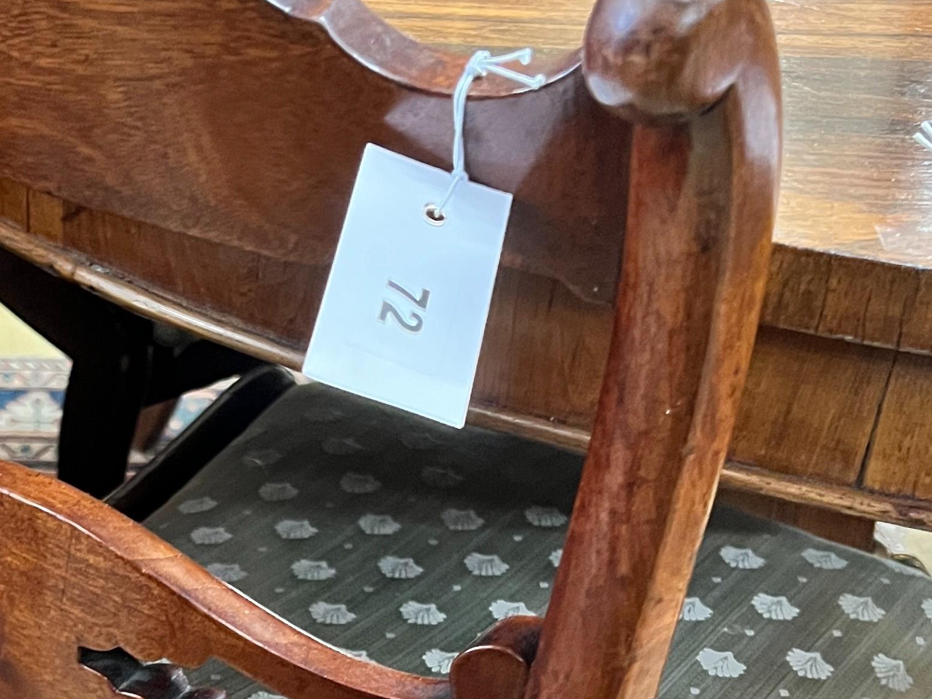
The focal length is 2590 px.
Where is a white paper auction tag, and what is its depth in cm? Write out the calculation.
Pixel: (409, 287)
Edge pixels: (393, 406), (429, 167)
Size in the image = √((429 − 393)² + (406 − 167)²) = 242 px
Physical size ≈ 7.9 cm
Distance from the camera = focal length × physical size ÷ size in the image = 2590 × 7.9 ÷ 242 = 84.5 cm
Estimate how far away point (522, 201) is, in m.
0.814
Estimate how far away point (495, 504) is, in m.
1.390
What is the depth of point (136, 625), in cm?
99.6
